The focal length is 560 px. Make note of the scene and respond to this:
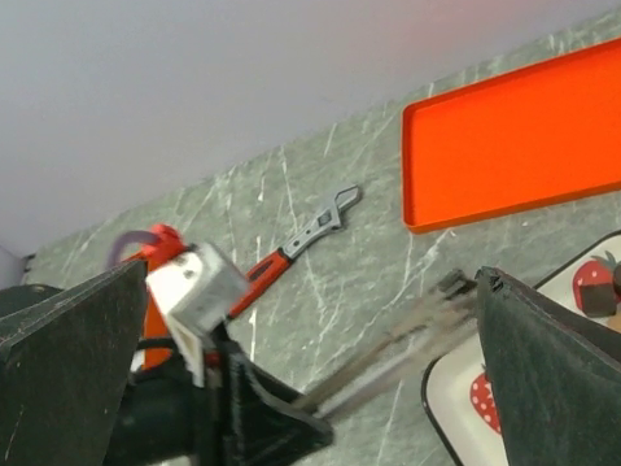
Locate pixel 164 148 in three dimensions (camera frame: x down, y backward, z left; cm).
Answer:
(-13.1, -87.1, 22.6)

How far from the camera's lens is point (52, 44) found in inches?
28.92

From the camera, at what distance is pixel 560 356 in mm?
93

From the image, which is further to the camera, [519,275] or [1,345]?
[519,275]

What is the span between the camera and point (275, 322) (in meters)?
0.674

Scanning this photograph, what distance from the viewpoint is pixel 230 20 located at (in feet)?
2.297

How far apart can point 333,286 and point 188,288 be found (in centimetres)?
36.6

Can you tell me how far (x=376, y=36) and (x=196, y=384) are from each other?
534 mm

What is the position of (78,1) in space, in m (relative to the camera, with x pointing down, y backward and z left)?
(-0.285, -0.687, 0.287)

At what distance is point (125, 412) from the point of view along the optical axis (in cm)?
32.8

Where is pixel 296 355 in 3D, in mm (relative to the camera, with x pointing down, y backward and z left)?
(135, -635, 15)

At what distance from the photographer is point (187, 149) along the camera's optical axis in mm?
870

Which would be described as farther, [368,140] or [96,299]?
[368,140]

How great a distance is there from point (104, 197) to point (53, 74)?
9.63 inches

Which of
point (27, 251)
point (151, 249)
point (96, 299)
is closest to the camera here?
point (96, 299)

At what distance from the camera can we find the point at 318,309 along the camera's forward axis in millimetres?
653

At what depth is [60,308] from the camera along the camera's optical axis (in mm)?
109

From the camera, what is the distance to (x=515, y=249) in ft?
1.857

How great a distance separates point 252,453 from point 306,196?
17.55 inches

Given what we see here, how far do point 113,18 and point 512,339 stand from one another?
0.716 metres

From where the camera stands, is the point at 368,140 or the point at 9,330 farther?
the point at 368,140

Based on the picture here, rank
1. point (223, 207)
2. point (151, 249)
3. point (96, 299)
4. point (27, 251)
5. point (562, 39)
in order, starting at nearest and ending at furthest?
point (96, 299)
point (151, 249)
point (562, 39)
point (223, 207)
point (27, 251)

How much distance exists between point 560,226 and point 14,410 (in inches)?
21.72
